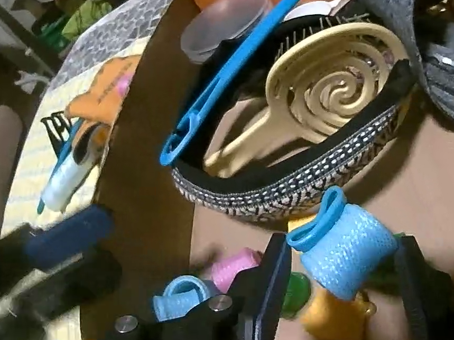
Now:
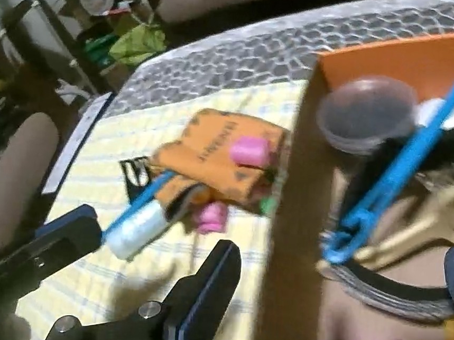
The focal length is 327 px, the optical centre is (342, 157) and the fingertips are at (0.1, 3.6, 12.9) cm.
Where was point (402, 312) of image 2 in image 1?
[232, 211]
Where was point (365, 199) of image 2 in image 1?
[196, 101]
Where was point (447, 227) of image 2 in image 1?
[296, 123]
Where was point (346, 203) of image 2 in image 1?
[183, 108]
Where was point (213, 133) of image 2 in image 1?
[112, 77]
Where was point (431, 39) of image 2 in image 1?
out of view
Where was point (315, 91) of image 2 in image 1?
[181, 15]
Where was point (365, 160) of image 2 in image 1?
[203, 64]
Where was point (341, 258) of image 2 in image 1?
[170, 160]
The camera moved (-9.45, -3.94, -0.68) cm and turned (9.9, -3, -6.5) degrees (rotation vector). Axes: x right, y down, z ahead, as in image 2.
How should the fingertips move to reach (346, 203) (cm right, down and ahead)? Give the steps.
Same point in image 1: (183, 108)
Lens distortion: too large to triangulate
Depth by eye ~ 21.1 cm
Right of the camera = (x - centre x) * depth / focal length = (346 - 342) * 21.1 / 327 = 0.3 cm
Down from the camera = (y - centre y) * depth / focal length = (203 - 157) * 21.1 / 327 = 3.0 cm
From the fingertips = (right, down, depth) - fingertips = (0.3, 3.0, 21.1) - (0.1, 3.6, 12.9) = (0.2, -0.6, 8.2) cm
Would closing now pinch that exact spot? no
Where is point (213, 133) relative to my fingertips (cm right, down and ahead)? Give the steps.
Same point in image 1: (112, 77)
Lens distortion: too large to triangulate
Depth by eye ~ 31.4 cm
Right of the camera ~ -13.1 cm
Down from the camera ~ -2.4 cm
From the fingertips = (right, down, depth) - fingertips = (-13.1, -2.4, 31.4) - (0.1, 3.6, 12.9) = (-13.2, -6.0, 18.5) cm
Would closing now pinch that exact spot? no
